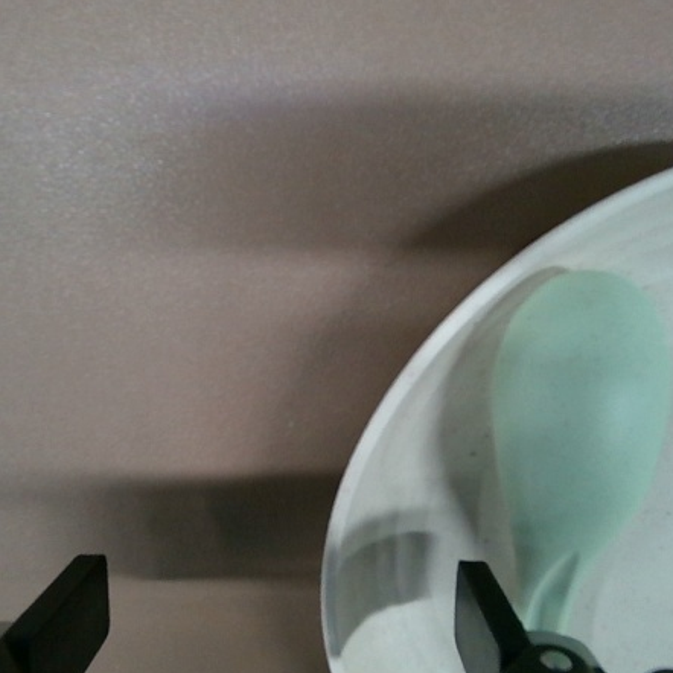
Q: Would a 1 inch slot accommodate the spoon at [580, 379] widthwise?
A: no
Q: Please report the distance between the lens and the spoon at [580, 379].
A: ~5.3 inches
